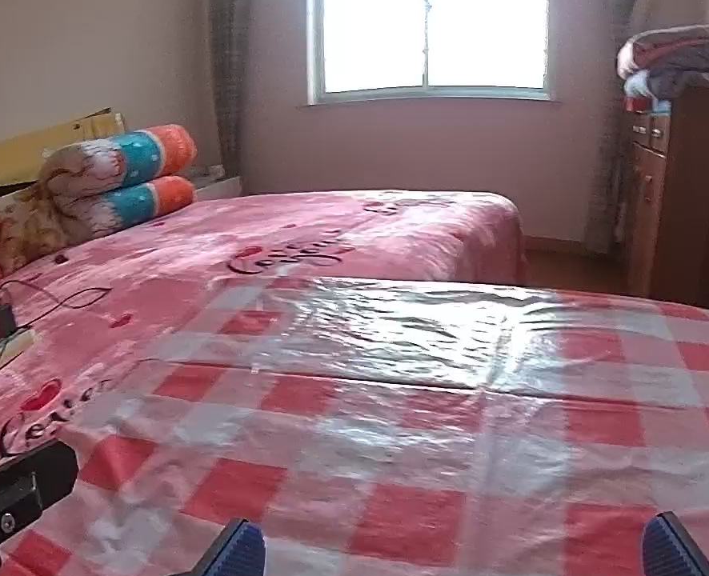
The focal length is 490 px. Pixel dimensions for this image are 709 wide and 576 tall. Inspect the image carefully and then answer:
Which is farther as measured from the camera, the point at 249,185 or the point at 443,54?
the point at 249,185

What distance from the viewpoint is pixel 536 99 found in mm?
2385

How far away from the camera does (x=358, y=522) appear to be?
0.824 ft

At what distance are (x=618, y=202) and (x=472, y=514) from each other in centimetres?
246.4

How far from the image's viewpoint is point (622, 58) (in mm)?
1486

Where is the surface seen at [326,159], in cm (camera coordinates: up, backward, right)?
(79.5, -299.4, -19.1)

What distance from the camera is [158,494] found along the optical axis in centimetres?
28.8

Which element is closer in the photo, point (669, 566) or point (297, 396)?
point (669, 566)

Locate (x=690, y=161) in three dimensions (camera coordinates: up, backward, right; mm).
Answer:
(453, -1250, 1001)

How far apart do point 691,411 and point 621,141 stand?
2.346m

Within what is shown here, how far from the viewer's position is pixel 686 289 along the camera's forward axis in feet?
4.546

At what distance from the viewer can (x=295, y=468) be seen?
0.983ft

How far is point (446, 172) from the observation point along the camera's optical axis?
273.7cm

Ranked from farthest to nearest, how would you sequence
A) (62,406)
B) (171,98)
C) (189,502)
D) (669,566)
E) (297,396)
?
(171,98) → (62,406) → (297,396) → (189,502) → (669,566)

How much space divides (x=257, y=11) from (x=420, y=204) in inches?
87.00

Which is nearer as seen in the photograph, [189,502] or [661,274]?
[189,502]

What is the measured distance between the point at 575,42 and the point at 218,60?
2.125 meters

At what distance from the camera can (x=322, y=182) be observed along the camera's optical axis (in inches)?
119.96

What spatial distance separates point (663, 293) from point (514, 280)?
52.5 cm

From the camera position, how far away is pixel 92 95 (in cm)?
234.7

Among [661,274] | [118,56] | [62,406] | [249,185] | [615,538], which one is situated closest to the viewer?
[615,538]

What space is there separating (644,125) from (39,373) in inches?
81.50

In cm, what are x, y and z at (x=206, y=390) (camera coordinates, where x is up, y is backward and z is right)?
(-8.1, -40.2, -12.8)
